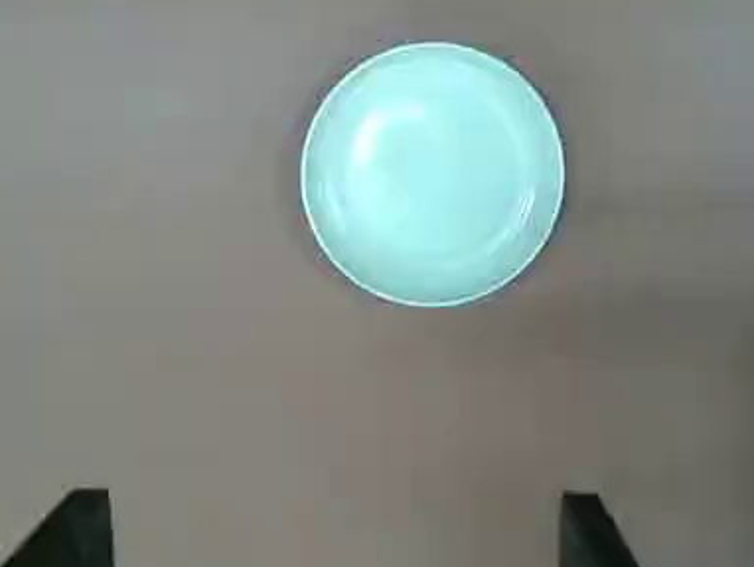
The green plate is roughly 20 centimeters across.
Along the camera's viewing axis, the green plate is 59 centimeters out.
